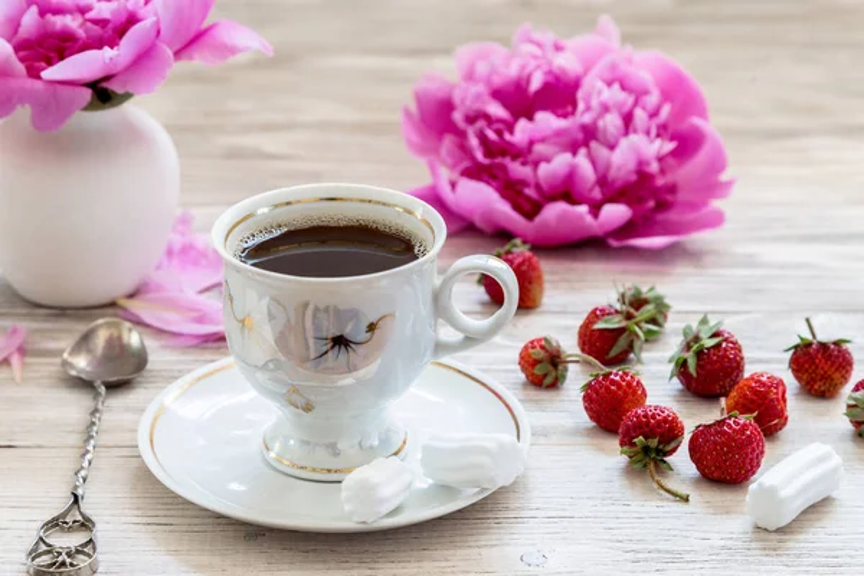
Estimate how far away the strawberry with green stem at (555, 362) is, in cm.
82.1
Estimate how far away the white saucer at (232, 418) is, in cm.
75.5
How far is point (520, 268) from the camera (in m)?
0.893
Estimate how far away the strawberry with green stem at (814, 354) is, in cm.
81.0
